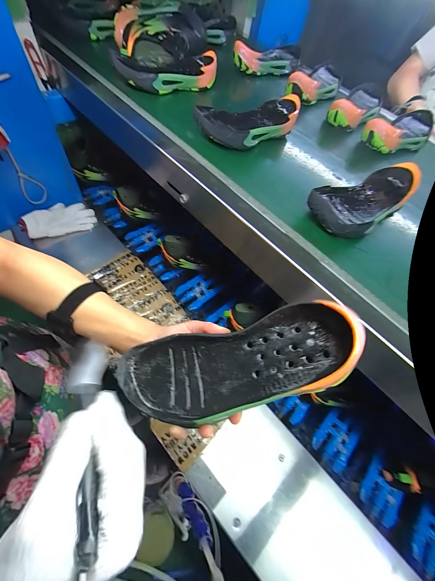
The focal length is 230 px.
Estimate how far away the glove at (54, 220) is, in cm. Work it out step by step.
Opposite edges: (24, 227), (94, 212)
Actual size ≈ 22.9 cm
Apparent size = √((94 - 24)² + (227 - 212)²) = 72 px
Depth = focal length · actual size / apparent size = 230 · 22.9 / 72 = 73.2 cm
